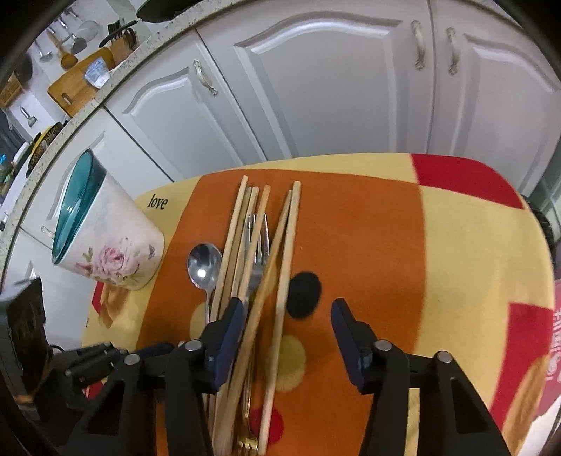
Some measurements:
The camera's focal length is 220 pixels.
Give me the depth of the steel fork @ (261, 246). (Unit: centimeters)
Roughly 18.2 cm
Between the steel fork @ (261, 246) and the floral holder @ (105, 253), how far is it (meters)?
Roughly 0.154 m
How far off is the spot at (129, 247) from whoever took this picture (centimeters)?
Roughly 18.0 cm
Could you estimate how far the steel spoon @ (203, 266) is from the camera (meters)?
Roughly 0.177 m
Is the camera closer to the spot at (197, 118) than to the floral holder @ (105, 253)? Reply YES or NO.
NO
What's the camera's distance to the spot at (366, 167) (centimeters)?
Roughly 18.9 cm
